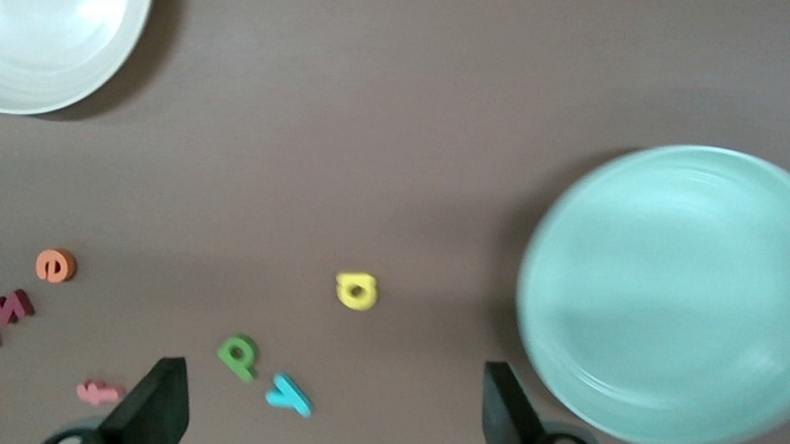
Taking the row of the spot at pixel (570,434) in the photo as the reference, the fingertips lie above it.
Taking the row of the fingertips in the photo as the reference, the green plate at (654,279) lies above it.
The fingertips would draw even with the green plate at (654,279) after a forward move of 17 cm.
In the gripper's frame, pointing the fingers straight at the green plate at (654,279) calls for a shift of 20 cm right and 2 cm down.
